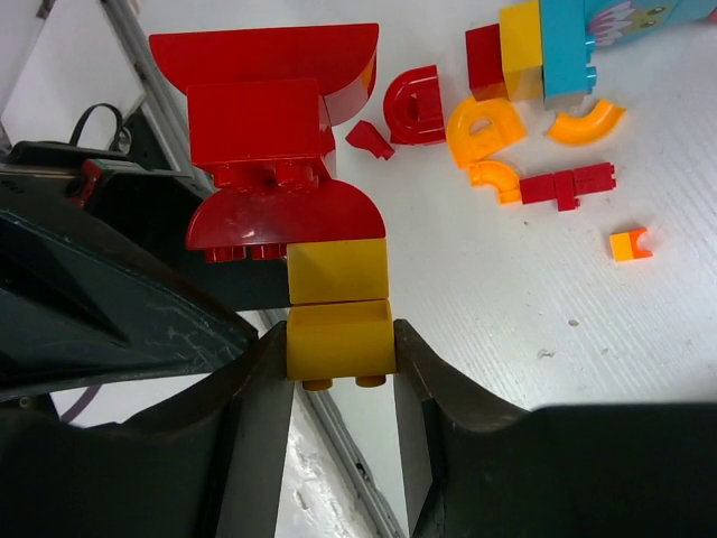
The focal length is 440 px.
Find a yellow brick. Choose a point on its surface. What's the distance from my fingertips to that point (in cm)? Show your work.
Where the fingertips would meet: at (345, 329), depth ≈ 14.9 cm
Yellow brick: at (332, 271), depth ≈ 13.8 cm
Forward = object depth − fingertip depth = 13.8 − 14.9 = -1.1 cm
Right of the fingertips ≈ -0.4 cm
Down from the fingertips ≈ -1.9 cm
Straight-line distance = √(forward² + right² + down²) = √((-1.1)² + (-0.4)² + (-1.9)²) = 2.2 cm
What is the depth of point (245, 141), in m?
0.11
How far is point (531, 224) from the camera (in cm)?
28.5
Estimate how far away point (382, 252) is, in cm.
13.8
